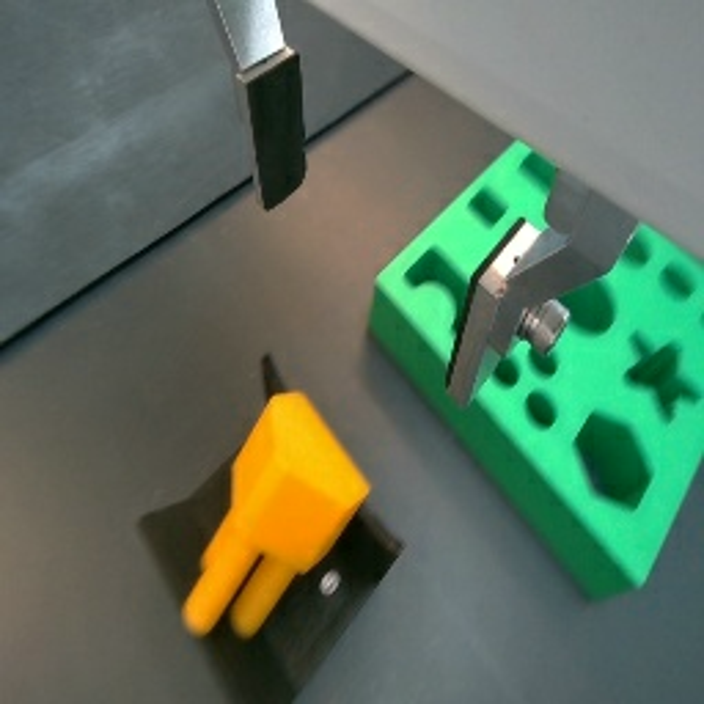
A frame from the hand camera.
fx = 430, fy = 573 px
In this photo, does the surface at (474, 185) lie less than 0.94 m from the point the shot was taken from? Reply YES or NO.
YES.
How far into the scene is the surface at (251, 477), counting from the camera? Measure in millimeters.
About 219 mm from the camera.
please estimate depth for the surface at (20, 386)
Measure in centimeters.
Maybe 32.5 cm.
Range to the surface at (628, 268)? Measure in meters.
That's 0.360 m.
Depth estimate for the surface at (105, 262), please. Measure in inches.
The camera is 14.2 in from the surface at (105, 262).
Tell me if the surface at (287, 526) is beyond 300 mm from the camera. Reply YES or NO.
NO.
